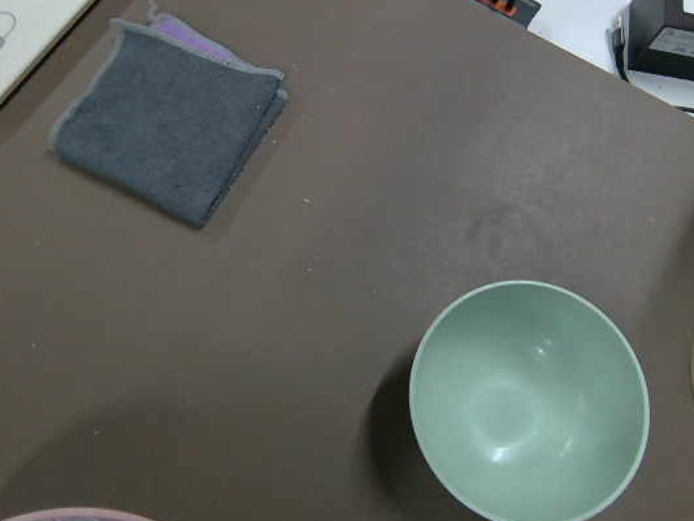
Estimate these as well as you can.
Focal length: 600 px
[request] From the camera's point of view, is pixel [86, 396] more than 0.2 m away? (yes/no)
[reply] Yes
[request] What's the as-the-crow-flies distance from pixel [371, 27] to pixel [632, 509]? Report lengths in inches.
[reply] roughly 15.0 in
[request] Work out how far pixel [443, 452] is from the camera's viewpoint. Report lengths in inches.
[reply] Somewhere near 13.6 in.
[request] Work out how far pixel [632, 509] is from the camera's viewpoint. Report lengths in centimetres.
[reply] Somewhere near 36.7 cm.
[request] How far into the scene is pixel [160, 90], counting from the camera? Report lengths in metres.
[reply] Roughly 0.430 m.
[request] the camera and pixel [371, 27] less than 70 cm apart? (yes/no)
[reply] Yes
